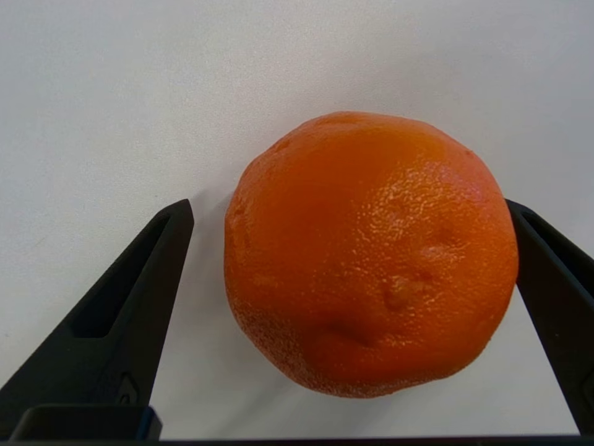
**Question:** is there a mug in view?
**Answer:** No, no mug in view.

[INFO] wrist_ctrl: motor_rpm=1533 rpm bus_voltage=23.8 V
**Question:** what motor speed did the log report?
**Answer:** 1533 rpm

**Question:** What's the depth of the spot at pixel <513, 100> in this frame? [millimeters] Number only.
**Answer:** 146

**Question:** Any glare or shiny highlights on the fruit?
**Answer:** Yes, there are small glossy highlights, mostly on its right side.

**Question:** I want to know how far the spot at pixel <419, 34> is from the camera. [millimeters] Number only.
**Answer:** 138

**Question:** which is nearer, the orange at <370, 254> or the spot at pixel <165, 194>
**Answer:** orange at <370, 254>

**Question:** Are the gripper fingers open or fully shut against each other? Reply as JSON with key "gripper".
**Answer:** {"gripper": "open"}

**Question:** Compute the depth difference, the spot at pixel <235, 121> minus the spot at pixel <151, 357>. [millimeters] Number only.
**Answer:** 47

